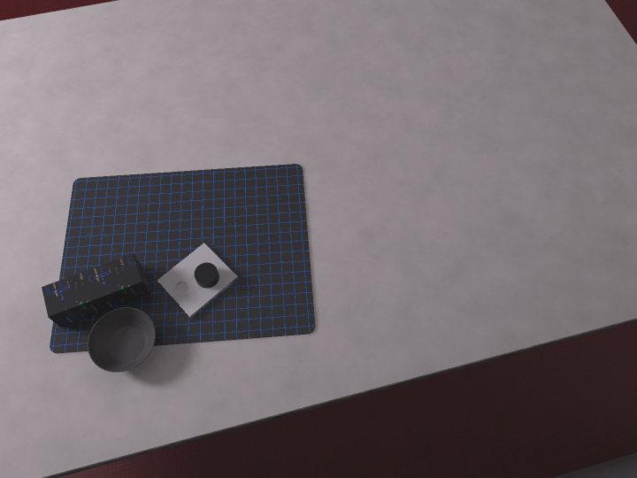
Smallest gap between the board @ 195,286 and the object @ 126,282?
About 0.019 m

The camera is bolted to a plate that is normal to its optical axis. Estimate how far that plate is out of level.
About 27°

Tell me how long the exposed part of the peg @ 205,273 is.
About 0.022 m

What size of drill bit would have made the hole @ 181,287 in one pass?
About 0.024 m

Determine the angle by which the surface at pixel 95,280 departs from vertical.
About 90°

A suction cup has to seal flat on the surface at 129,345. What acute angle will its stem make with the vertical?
About 0°

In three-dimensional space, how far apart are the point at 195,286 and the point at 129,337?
About 0.149 m

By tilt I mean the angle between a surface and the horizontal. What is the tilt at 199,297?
About 0°

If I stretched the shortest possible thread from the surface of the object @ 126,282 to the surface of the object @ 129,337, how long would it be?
About 0.020 m

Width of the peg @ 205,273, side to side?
About 0.044 m

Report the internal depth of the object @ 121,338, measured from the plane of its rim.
About 0.030 m

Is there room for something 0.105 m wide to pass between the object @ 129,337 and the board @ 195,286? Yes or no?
No

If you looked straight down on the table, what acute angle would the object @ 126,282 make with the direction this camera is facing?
About 67°

